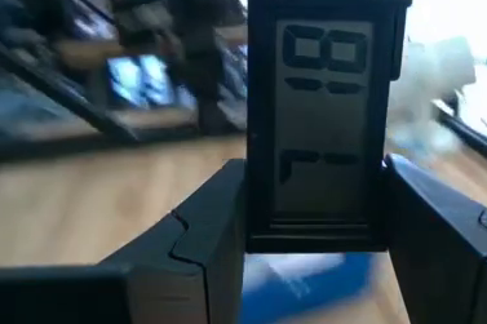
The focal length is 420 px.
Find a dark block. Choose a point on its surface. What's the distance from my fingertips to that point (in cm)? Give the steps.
Where the fingertips would meet: at (322, 180), depth ≈ 10.9 cm
Dark block: at (322, 125), depth ≈ 9.7 cm
Ahead = object depth − fingertip depth = 9.7 − 10.9 = -1.2 cm
Right of the fingertips ≈ -0.1 cm
Down from the fingertips ≈ -1.4 cm
Total distance = √(ahead² + right² + down²) = √((-1.2)² + (-0.1)² + (-1.4)²) = 1.8 cm
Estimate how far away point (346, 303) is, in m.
0.35
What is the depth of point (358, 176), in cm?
10.0
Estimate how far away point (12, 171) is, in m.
0.64
